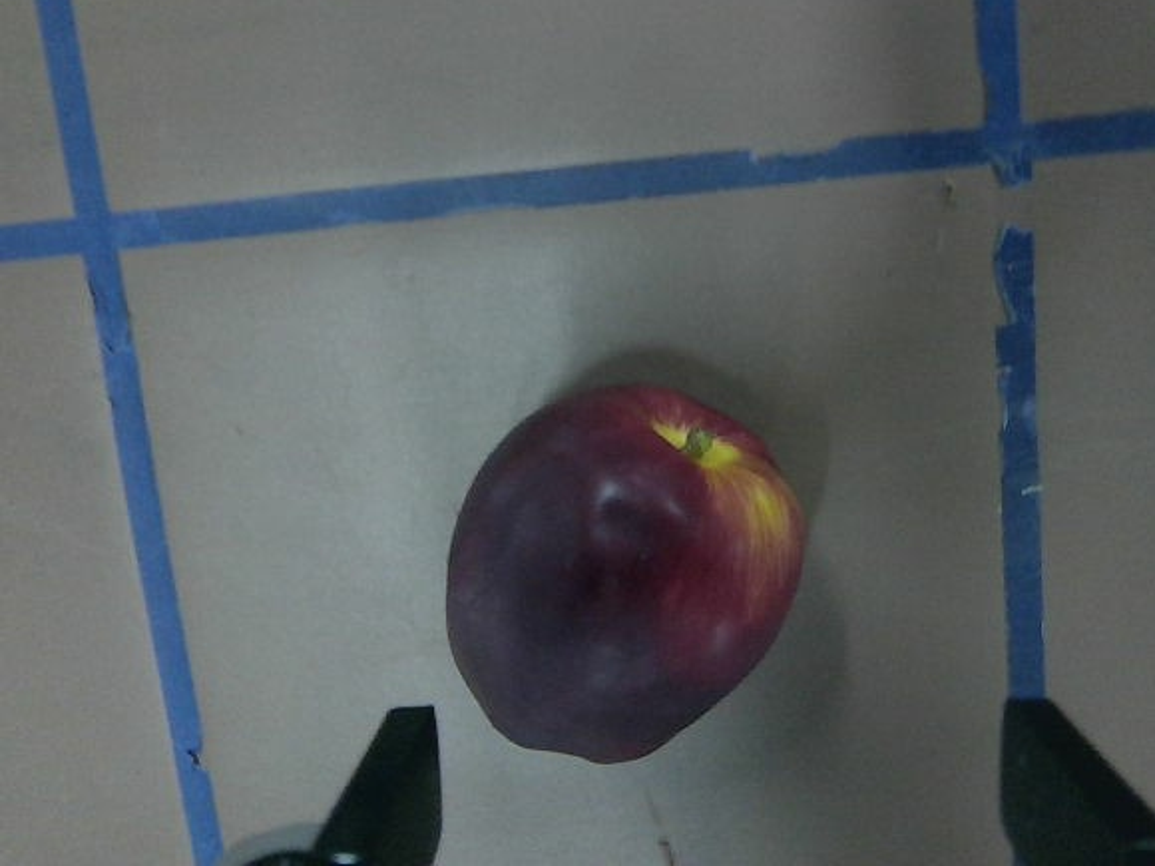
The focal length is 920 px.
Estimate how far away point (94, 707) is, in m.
0.273
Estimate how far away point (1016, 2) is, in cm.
22.4
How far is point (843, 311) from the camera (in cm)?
23.9
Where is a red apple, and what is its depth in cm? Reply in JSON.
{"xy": [622, 598], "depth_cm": 19.0}
